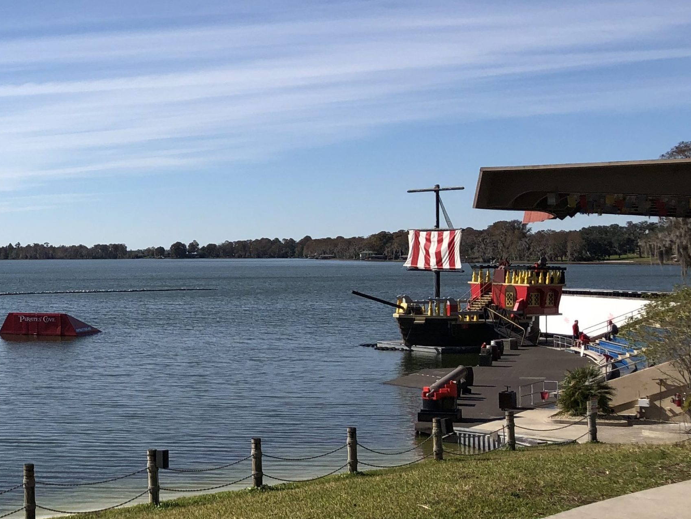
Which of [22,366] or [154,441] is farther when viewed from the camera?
[22,366]

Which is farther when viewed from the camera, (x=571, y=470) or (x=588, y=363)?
(x=588, y=363)

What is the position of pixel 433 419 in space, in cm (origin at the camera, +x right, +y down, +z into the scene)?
(237, 431, 2607)

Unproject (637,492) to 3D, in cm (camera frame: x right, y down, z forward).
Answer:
(353, 282, 1187)

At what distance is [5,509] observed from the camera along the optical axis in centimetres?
2015

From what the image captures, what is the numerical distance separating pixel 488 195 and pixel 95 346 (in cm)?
4629

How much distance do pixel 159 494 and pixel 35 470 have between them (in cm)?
547

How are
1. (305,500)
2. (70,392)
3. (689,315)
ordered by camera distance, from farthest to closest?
(70,392)
(689,315)
(305,500)

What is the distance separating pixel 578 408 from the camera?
26022 millimetres

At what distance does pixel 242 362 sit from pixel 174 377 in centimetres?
738

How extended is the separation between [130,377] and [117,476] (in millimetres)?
24185

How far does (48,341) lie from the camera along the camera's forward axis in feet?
234

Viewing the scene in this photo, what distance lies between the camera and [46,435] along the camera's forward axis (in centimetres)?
3052

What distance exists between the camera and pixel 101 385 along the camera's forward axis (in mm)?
44286

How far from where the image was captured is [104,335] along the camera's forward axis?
76.3 meters

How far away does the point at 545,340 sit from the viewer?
6068 centimetres

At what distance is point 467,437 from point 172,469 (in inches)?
300

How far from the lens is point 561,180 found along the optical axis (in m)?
25.5

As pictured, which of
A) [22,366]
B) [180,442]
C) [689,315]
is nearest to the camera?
[689,315]

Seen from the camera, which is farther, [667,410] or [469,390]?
[469,390]

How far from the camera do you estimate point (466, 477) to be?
14541 mm

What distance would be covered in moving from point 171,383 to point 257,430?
1438 cm

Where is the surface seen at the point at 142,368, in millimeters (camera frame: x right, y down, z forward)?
(-10986, 5885, 51296)
